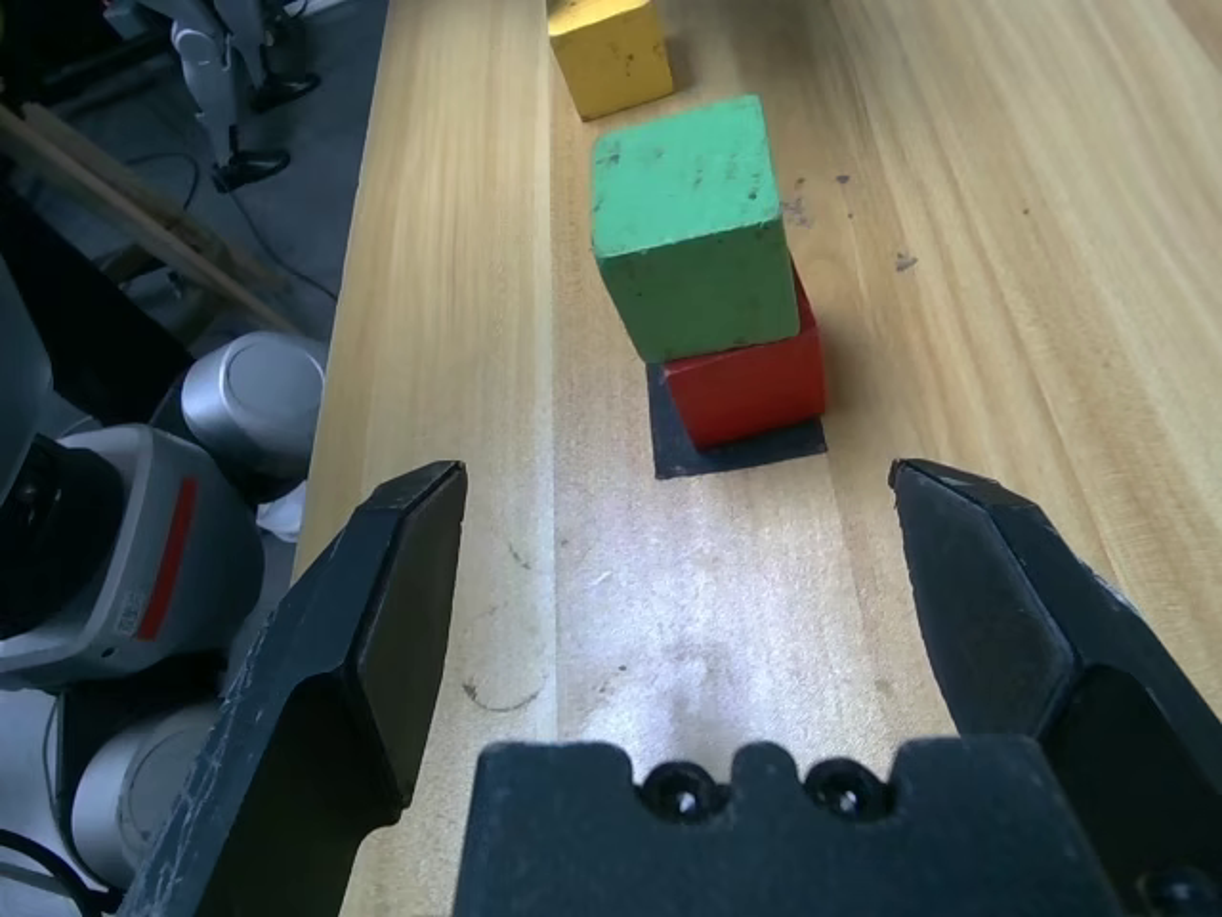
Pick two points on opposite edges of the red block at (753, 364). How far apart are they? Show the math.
Real size ≈ 4.0 cm
Endpoints: (672, 397), (818, 339)
Apparent size = sqrt((818 - 672)^2 + (397 - 339)^2) = 157 px
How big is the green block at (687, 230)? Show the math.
Real size ≈ 5.5 cm
Endpoints: (666, 119), (711, 352)
Apparent size = sqrt((711 - 666)^2 + (352 - 119)^2) = 237 px
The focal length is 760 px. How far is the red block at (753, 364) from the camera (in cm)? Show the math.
Distance from the camera = focal length * real size / apparent size = 760 * 4.0 / 157 = 19.4 cm
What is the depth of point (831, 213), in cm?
25.1
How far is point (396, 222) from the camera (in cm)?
31.3
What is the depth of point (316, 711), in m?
0.079
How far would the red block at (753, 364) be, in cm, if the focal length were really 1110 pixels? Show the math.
Distance from the camera = focal length * real size / apparent size = 1110 * 4.0 / 157 = 28.3 cm
